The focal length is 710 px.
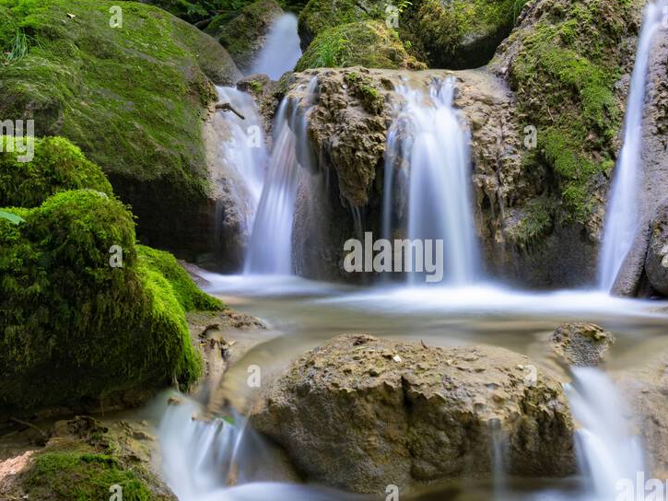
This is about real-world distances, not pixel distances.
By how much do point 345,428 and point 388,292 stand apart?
15.5ft

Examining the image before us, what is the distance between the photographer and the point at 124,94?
10.0 metres

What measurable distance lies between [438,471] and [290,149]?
6.73m

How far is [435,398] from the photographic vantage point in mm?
4037

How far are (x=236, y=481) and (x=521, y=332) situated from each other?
106 inches

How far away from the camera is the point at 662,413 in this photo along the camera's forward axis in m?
4.40

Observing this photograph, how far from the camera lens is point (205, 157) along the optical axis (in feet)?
33.6

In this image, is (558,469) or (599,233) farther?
(599,233)

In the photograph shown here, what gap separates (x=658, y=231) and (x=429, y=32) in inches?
263

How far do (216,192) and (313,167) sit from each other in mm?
1422

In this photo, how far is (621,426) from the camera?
4.33 m

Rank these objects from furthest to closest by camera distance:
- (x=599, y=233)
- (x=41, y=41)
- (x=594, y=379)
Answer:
(x=41, y=41), (x=599, y=233), (x=594, y=379)

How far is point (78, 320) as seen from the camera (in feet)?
13.0

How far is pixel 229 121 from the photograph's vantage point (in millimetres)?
11325

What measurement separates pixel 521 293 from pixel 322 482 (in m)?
4.90

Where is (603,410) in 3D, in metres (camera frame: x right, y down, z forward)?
(1.76, 1.04, 4.42)

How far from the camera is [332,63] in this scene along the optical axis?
1146cm

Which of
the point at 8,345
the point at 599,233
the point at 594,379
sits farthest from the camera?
the point at 599,233

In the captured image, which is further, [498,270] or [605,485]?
[498,270]

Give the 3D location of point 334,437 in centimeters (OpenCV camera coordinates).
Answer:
(0, 111, 411)

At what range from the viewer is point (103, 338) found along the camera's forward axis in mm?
4054

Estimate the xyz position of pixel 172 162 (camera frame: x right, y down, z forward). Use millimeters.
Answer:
(-2095, -1136, 9601)
